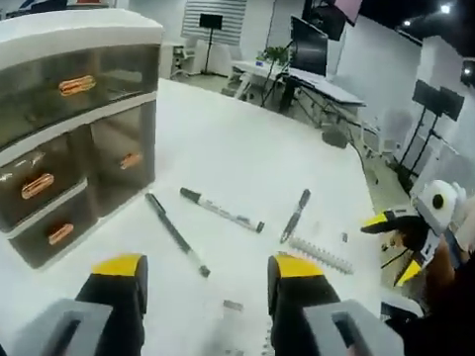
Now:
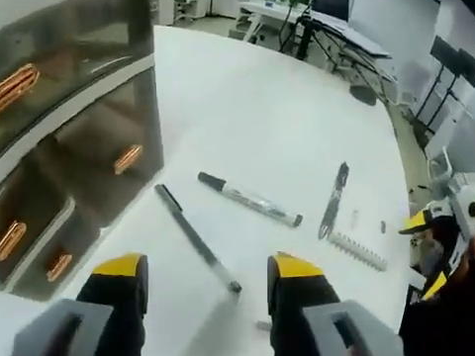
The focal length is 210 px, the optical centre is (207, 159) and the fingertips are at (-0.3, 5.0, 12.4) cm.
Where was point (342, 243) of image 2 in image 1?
[303, 247]
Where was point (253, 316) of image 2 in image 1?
[221, 295]
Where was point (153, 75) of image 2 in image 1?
[154, 107]
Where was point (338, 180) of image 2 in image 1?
[301, 201]
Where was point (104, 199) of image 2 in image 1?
[104, 196]
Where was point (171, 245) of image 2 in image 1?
[155, 236]
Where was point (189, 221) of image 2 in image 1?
[171, 221]
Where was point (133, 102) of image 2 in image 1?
[136, 124]
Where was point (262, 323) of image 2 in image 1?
[230, 303]
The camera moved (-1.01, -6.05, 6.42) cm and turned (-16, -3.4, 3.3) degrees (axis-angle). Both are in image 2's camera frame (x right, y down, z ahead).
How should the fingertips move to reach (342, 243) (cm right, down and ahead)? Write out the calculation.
Same point in image 1: (303, 247)
Lens distortion: too large to triangulate
Estimated depth ≈ 19.1 cm
Right of the camera ≈ 15.7 cm
Down from the camera ≈ 9.8 cm
From the fingertips = (right, down, depth) - fingertips = (15.7, 9.8, 19.1) - (-0.3, 5.0, 12.4) = (16.0, 4.8, 6.7) cm
Between the fingers? no
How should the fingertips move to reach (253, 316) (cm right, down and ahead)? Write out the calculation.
Same point in image 1: (221, 295)
Lens distortion: too large to triangulate
Estimated depth ≈ 14.6 cm
Right of the camera ≈ 4.2 cm
Down from the camera ≈ 14.3 cm
From the fingertips = (right, down, depth) - fingertips = (4.2, 14.3, 14.6) - (-0.3, 5.0, 12.4) = (4.5, 9.3, 2.2) cm
Between the fingers? no
